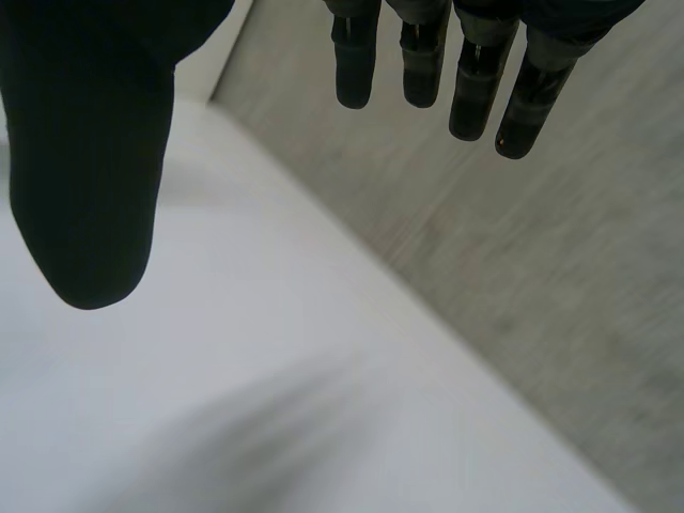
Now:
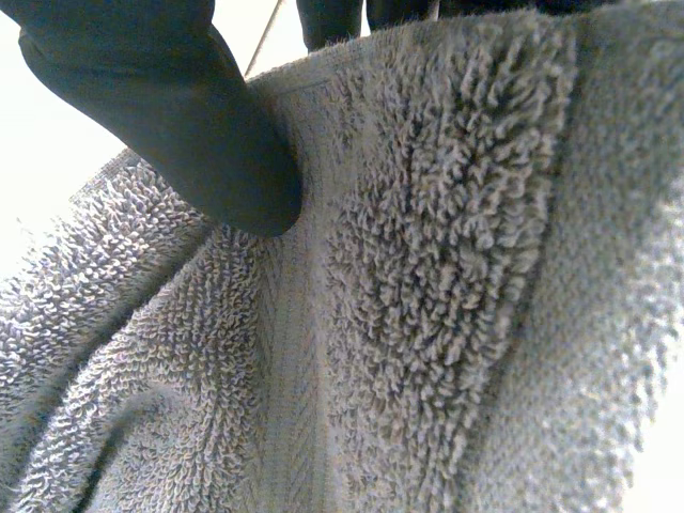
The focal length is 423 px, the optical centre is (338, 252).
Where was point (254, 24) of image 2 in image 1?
out of view
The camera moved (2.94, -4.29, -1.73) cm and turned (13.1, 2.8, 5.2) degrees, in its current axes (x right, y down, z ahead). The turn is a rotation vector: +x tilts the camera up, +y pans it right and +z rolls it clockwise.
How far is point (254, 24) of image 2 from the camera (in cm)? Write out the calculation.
Same point in image 1: out of view, so can't triangulate
Depth by eye: about 90.9 cm
